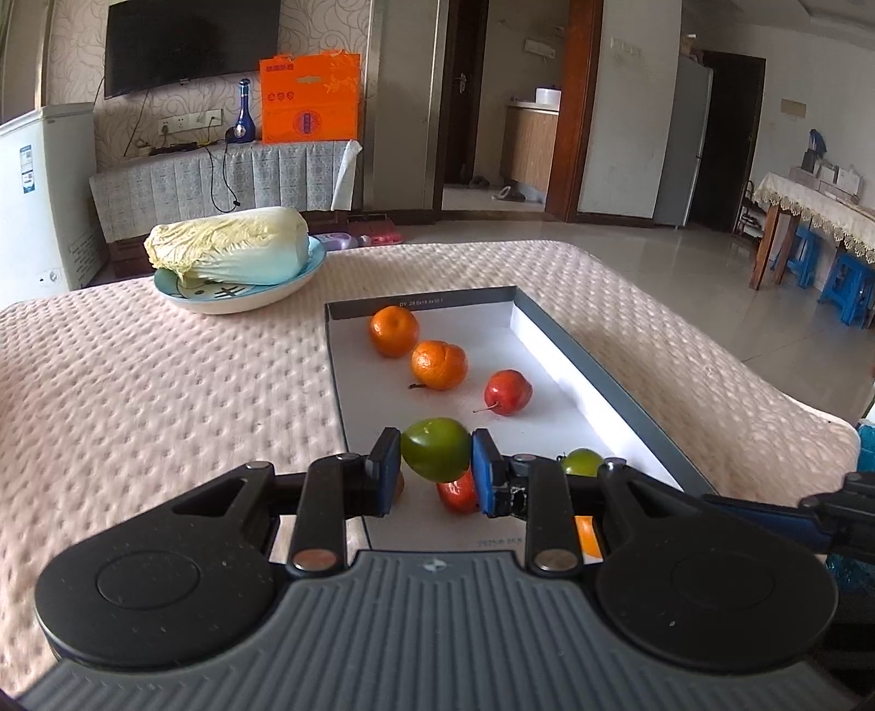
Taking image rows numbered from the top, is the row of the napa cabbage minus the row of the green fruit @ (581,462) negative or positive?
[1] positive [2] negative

[2]

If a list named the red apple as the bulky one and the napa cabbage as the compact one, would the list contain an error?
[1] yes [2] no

[1]

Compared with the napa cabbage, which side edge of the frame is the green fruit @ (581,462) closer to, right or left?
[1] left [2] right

[2]

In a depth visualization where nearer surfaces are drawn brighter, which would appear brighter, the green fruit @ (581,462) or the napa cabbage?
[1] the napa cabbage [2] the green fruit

[2]

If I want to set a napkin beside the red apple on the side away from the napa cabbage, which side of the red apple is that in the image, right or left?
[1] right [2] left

[1]

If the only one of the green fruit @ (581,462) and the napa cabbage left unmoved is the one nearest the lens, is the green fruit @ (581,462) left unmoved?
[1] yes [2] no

[1]

